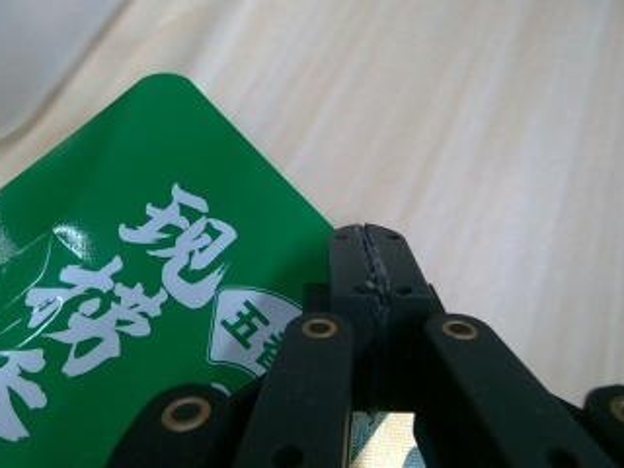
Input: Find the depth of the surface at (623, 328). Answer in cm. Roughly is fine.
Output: I'd say 12 cm.
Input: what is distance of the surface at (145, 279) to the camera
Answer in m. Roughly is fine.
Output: Approximately 0.09 m.
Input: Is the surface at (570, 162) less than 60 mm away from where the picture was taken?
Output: No.
